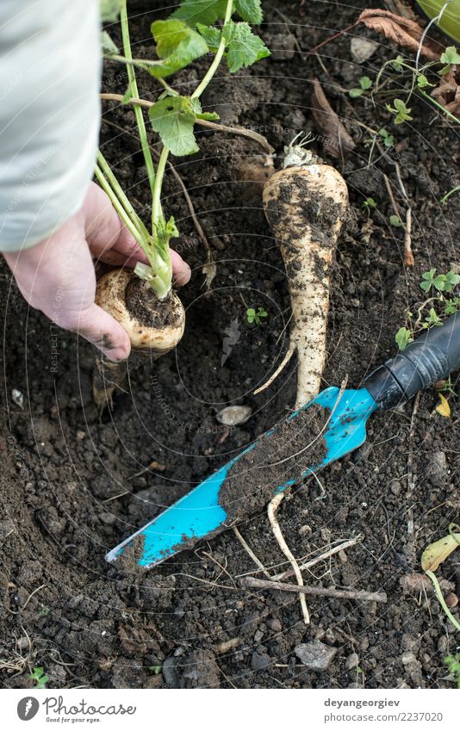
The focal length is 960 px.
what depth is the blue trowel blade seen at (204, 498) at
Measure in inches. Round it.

About 23 inches.

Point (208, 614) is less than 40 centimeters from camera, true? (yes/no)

No.

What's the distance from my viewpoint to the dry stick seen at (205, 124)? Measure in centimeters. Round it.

About 60 centimeters.

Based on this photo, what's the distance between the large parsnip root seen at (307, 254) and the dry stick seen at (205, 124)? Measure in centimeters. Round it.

About 10 centimeters.

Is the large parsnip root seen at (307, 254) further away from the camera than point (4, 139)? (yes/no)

Yes.

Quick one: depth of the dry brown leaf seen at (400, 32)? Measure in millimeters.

About 633 millimeters.

